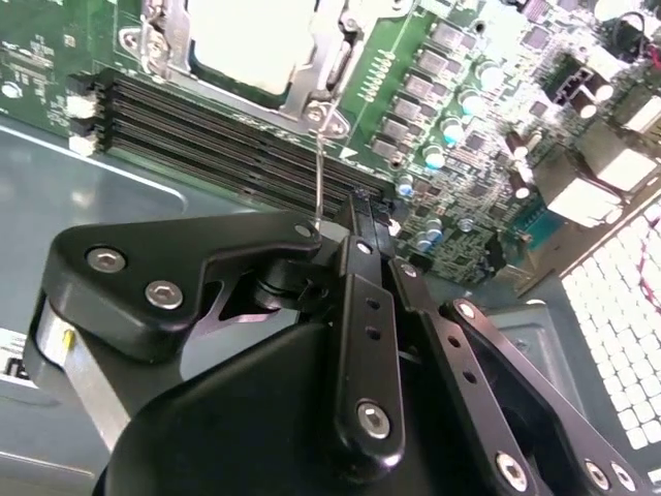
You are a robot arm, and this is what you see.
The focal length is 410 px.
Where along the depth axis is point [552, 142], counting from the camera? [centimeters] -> The camera is 18.0 cm from point [552, 142].
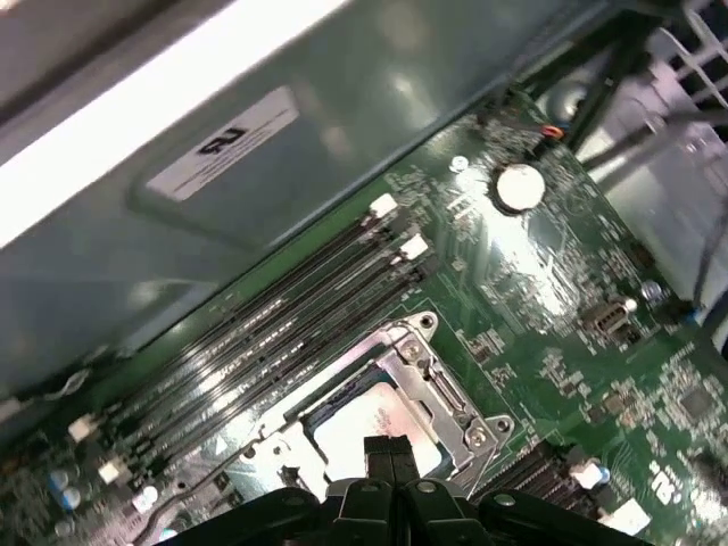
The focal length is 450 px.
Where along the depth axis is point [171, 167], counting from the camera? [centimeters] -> The camera is 7.8 cm from point [171, 167].
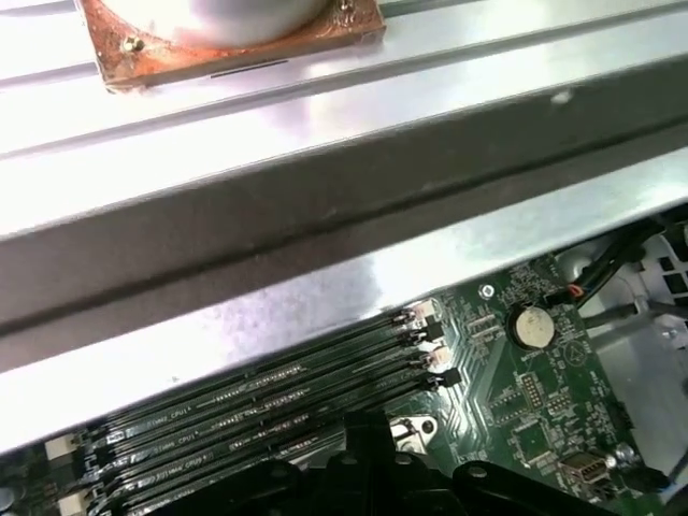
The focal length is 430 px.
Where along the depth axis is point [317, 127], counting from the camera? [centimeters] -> The camera is 23.5 cm from point [317, 127].
